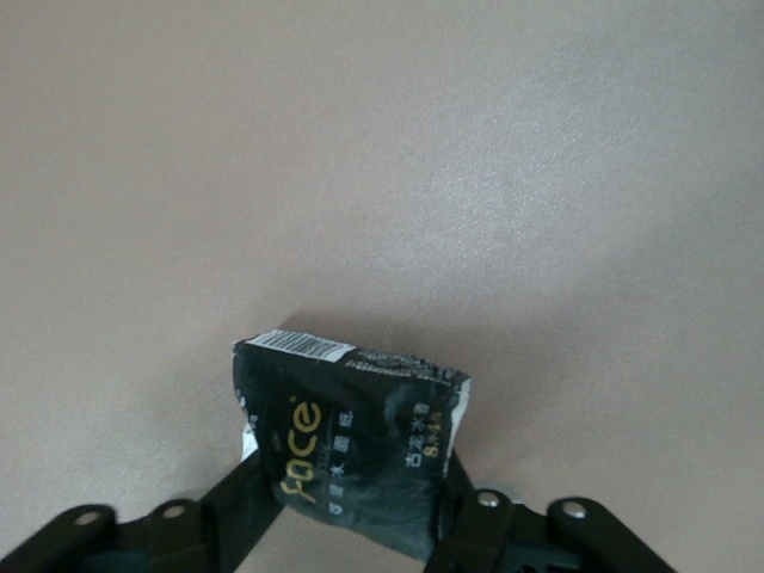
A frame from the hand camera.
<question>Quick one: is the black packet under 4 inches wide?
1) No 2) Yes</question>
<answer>2</answer>
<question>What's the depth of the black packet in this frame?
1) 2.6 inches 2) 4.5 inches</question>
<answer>2</answer>
